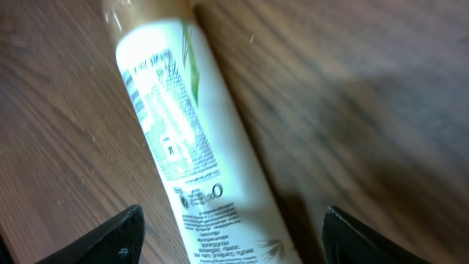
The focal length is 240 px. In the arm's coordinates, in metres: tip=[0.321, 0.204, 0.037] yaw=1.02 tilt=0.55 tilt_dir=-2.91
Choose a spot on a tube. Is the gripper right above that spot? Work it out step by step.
Tube: at (225, 210)
Where the gripper would land: (244, 206)
Error right in the picture ≈ -0.008 m
Error up in the picture ≈ -0.001 m
Picture right, in the arm's axes = (cos(yaw), sin(yaw)) = (cos(1.02), sin(1.02)) = (0.523, 0.852)
Picture up, in the arm's axes = (-sin(yaw), cos(yaw)) = (-0.852, 0.523)
Move = error right × picture right + error up × picture up = -0.008 × (0.523, 0.852) + (-0.001) × (-0.852, 0.523) = (-0.003, -0.007) m
New position = tip + move = (0.321, 0.204) + (-0.003, -0.007) = (0.318, 0.197) m
Length of the move = √((-0.003)² + (-0.007)²) = 0.008 m
Lined up (within 0.02 m)? 0.008 < 0.02, so yes
